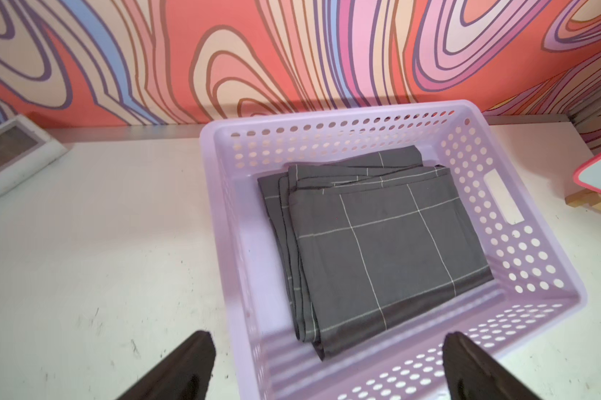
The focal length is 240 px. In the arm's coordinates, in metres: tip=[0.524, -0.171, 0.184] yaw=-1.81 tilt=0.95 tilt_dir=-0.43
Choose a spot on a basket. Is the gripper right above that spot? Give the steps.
Basket: pixel (358, 388)
Going straight down, the gripper lands at: (285, 340)
Offset right in the image ≈ 0.066 m
Offset up in the image ≈ -0.037 m
Image right, in the arm's axes = (cos(yaw), sin(yaw)) = (cos(-1.81), sin(-1.81)) = (-0.237, -0.972)
Image up, in the arm's axes = (-sin(yaw), cos(yaw)) = (0.972, -0.237)
Move = offset right · image right + offset up · image up = 0.066 · (-0.237, -0.972) + (-0.037) · (0.972, -0.237) = (-0.052, -0.055) m
New position = tip + move = (0.524, -0.171) + (-0.052, -0.055) = (0.472, -0.226) m
Distance to move = √((-0.052)² + (-0.055)²) = 0.076 m
Lined up (within 0.02 m)? 0.076 ≥ 0.02, so no
